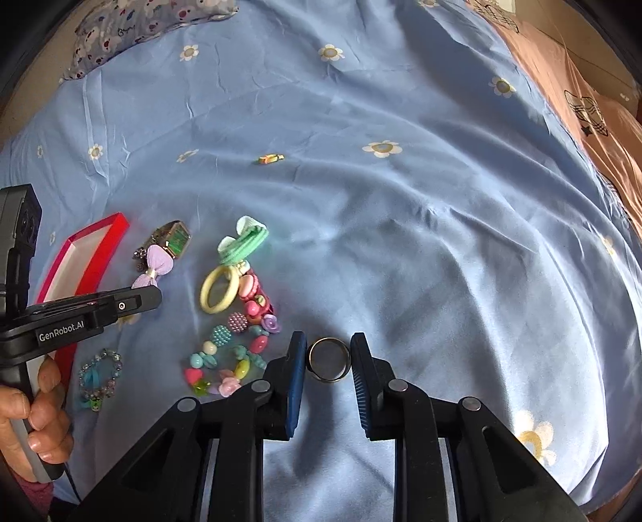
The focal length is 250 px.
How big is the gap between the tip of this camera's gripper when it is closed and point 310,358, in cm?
1.3

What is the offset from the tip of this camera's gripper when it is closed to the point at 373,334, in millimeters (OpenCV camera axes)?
(25, -3, 4)

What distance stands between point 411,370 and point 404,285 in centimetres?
5.4

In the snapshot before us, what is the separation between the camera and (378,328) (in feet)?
0.443

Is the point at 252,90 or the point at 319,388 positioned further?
the point at 252,90

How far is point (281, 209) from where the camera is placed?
0.686 ft

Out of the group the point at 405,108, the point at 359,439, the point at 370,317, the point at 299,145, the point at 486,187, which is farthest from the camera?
the point at 405,108

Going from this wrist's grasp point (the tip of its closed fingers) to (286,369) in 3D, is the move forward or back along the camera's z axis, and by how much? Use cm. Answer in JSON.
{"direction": "back", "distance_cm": 3.9}

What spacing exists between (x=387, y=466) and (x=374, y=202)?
0.182m

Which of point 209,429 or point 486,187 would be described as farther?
point 486,187

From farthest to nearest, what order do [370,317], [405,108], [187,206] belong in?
[405,108] → [187,206] → [370,317]

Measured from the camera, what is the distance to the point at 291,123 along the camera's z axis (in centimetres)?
34.1

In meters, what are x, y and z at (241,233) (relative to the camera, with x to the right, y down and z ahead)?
(-0.069, -0.034, 0.190)

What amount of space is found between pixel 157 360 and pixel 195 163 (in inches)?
12.17

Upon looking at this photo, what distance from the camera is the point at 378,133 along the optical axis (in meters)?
0.297

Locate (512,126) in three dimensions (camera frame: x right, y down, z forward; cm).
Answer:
(29.8, -23.8, 25.6)

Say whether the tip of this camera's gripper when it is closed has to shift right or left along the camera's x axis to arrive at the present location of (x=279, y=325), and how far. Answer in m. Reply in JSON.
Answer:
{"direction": "left", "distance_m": 0.030}

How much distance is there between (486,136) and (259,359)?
1.345 feet

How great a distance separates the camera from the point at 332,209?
0.202 m

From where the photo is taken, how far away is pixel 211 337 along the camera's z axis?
14.3 centimetres

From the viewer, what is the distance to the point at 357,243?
0.179 metres

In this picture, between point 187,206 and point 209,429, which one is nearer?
point 209,429

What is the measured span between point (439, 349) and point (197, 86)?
60.2 centimetres

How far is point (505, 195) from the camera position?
0.742ft

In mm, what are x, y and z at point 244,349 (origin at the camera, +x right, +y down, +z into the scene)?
(-49, 44, 137)

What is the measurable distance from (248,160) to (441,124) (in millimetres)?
303

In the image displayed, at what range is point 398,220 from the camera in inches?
7.13
